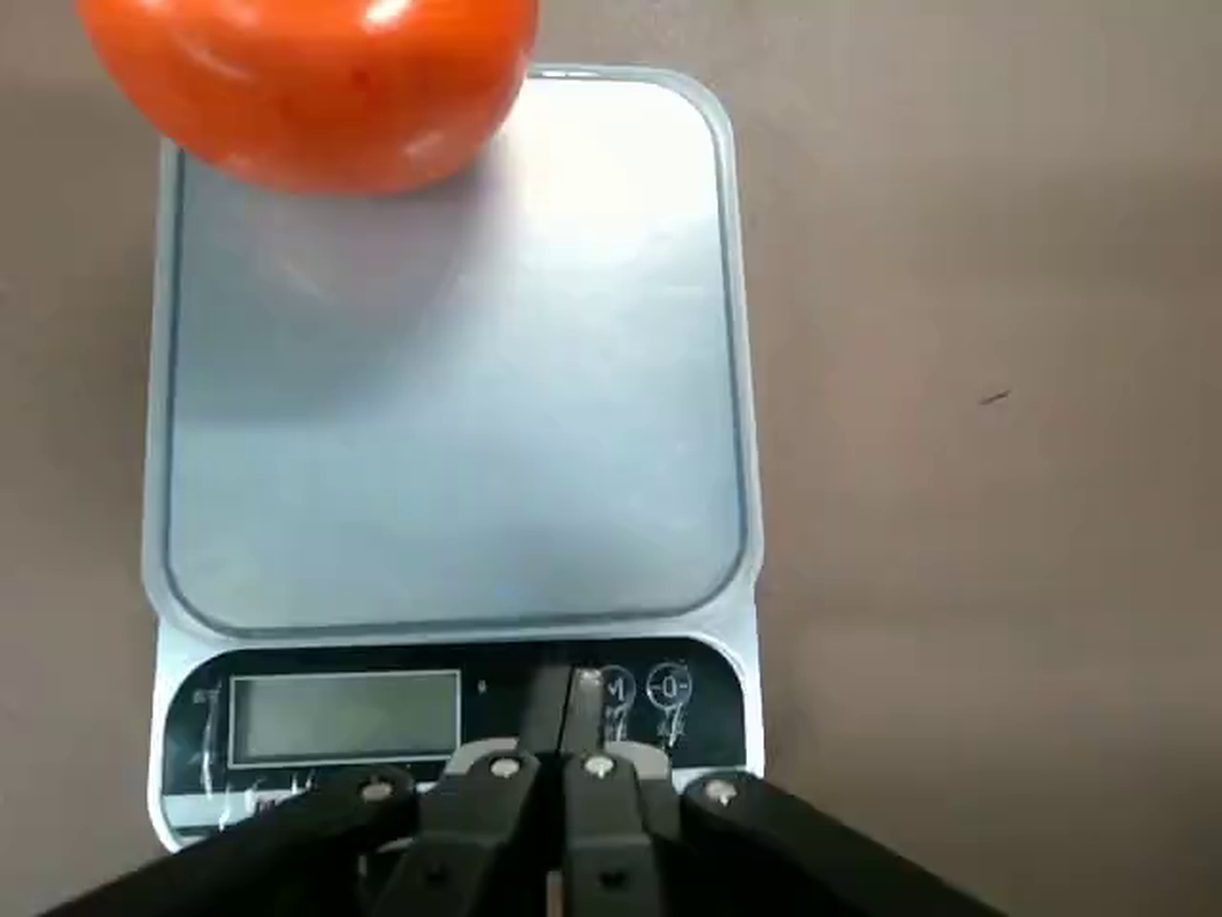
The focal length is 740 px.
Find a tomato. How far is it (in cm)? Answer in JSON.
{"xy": [304, 85], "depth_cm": 12.5}
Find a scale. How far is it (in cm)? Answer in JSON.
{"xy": [451, 381], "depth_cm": 17.7}
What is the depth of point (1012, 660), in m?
0.220
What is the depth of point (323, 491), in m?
0.170
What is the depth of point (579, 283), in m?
0.184
